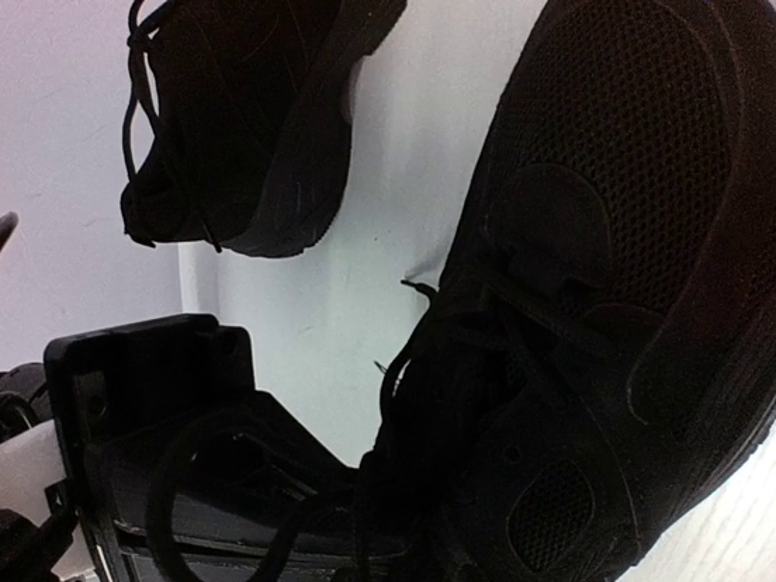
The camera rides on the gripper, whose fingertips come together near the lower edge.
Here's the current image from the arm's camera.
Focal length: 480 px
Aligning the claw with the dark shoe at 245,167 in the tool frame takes 8.2 cm left and 6.5 cm up.
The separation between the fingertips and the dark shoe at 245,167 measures 20.2 cm.
